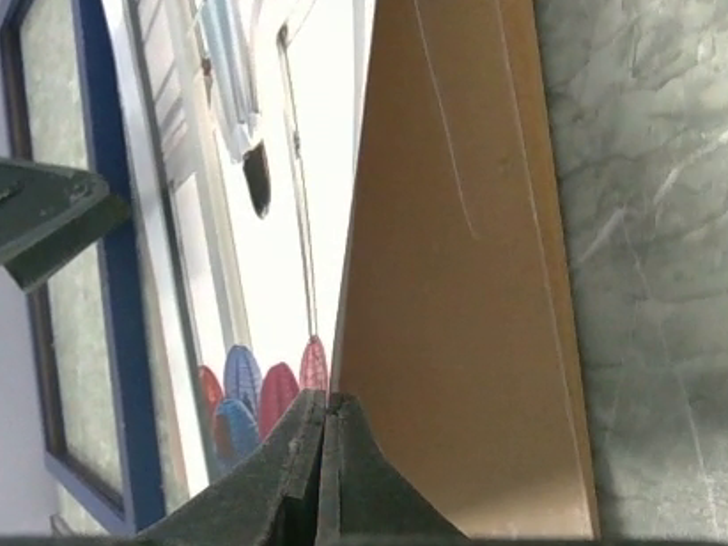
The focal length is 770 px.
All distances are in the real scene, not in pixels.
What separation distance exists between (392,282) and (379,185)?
2.3 centimetres

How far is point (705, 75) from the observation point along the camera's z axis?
0.144 meters

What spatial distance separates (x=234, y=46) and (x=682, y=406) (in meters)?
0.226

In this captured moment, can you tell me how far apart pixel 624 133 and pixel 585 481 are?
76 millimetres

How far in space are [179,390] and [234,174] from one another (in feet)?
0.472

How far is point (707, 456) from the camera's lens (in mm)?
149

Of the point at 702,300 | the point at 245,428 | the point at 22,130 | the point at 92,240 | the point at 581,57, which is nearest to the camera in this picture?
the point at 702,300

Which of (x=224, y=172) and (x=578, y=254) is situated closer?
(x=578, y=254)

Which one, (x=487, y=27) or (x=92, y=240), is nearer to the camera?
(x=487, y=27)

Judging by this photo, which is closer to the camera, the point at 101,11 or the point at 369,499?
the point at 369,499

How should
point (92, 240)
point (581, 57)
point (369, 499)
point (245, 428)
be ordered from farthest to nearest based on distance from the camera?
1. point (92, 240)
2. point (245, 428)
3. point (581, 57)
4. point (369, 499)

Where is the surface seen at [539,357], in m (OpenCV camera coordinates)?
(0.040, 0.019, 0.175)

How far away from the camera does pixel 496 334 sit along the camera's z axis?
0.581 feet

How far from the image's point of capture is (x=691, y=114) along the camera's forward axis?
0.484ft

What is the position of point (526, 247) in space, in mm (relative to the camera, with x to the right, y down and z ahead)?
(37, -6, 175)

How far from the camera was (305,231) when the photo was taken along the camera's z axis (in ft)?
0.880

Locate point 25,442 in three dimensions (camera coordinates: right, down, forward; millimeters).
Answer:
(-365, 183, 815)

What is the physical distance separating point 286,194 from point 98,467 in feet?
1.437

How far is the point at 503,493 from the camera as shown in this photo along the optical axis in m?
0.179

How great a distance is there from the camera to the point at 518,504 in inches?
7.03

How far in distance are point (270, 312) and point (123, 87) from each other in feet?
0.717

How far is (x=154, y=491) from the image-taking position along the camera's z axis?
0.468m

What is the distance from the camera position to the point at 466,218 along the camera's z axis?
0.581ft
